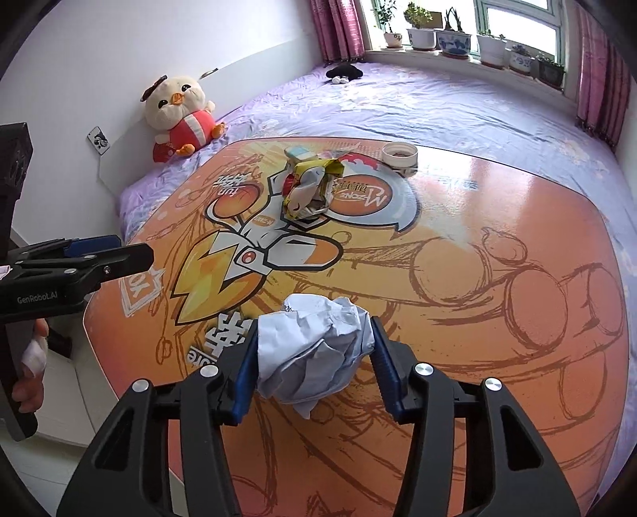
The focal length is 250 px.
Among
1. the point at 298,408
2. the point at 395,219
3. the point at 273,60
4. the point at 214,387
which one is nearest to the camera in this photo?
the point at 214,387

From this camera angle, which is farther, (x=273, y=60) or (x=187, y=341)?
(x=273, y=60)

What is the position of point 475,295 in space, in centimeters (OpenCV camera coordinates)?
(10.0, 2.1, 13.3)

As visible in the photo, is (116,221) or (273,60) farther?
(273,60)

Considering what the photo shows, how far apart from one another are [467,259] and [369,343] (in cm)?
10.2

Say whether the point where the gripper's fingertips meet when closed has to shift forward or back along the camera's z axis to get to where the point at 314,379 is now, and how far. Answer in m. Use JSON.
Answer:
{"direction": "back", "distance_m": 0.030}

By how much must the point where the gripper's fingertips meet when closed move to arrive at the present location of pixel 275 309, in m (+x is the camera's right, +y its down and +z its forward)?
(-0.030, -0.005, 0.032)

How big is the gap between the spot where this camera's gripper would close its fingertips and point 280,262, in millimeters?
73

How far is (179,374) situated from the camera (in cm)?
14.5

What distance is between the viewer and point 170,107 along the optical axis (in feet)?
2.602

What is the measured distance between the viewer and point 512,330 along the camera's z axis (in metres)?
0.112

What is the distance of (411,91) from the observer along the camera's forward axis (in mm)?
960

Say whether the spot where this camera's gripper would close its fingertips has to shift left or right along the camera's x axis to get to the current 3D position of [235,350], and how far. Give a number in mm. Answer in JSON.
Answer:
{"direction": "left", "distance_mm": 35}

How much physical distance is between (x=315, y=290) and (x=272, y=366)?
76 mm

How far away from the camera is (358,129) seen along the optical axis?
0.795m

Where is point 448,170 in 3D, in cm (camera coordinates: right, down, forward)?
(13.1, -9.3, 21.0)

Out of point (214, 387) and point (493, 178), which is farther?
point (493, 178)

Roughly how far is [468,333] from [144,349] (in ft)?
0.807

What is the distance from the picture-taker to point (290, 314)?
0.357 ft

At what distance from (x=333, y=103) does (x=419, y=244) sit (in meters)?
1.144

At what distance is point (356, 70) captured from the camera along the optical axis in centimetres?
115.0

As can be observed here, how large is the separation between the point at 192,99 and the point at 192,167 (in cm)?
35.8

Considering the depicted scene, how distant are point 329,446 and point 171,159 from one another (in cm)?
133.3

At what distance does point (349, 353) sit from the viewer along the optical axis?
101 millimetres

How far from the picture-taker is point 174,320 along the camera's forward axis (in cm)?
17.5

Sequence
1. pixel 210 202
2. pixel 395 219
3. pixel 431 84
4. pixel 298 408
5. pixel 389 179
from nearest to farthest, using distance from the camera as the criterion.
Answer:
pixel 298 408, pixel 395 219, pixel 389 179, pixel 210 202, pixel 431 84

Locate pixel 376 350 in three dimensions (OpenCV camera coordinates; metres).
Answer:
(0.025, 0.038, 0.099)
